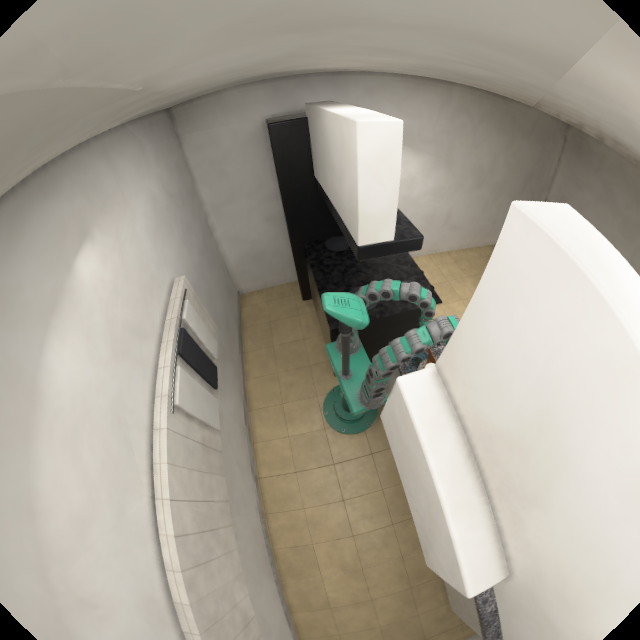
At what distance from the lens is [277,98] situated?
1698 millimetres

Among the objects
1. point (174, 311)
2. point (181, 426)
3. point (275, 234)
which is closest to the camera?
point (181, 426)

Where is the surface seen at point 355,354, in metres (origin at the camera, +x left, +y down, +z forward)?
(-0.253, 0.246, 1.814)

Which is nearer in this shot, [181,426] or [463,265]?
[181,426]

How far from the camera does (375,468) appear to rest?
2.038 meters

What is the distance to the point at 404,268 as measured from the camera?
223.6 cm

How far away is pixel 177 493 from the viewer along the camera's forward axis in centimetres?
79.6

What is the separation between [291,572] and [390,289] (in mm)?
2458

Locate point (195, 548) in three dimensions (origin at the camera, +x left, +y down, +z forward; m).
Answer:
(0.537, 0.986, 0.702)

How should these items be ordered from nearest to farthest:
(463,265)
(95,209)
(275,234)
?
(95,209) → (275,234) → (463,265)

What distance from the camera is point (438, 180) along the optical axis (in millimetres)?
2689

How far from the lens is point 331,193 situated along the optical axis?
63.55 inches

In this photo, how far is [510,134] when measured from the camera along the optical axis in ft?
7.021

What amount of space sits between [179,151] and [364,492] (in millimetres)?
3556

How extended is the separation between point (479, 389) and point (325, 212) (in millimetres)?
2232

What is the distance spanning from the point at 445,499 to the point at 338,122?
1566mm

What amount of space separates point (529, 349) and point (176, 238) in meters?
2.069

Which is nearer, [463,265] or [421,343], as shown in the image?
[421,343]

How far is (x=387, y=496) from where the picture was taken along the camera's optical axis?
6.109 feet

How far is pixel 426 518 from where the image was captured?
638 mm

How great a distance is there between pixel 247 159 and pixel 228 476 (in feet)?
9.087

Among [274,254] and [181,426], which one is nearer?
[181,426]

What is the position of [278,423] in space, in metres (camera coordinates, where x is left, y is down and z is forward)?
(0.411, 1.025, 2.387)
